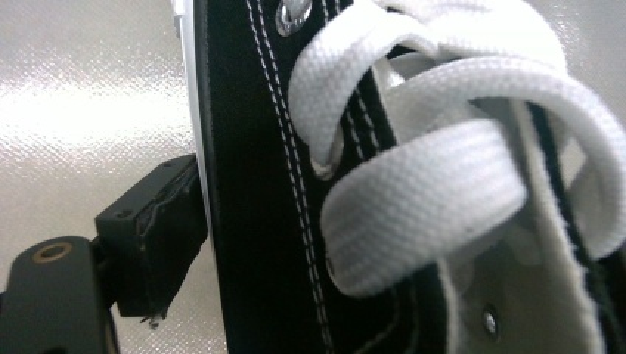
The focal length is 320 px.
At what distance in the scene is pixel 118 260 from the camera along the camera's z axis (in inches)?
2.76

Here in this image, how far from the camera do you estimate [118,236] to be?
69mm

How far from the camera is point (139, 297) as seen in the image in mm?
71
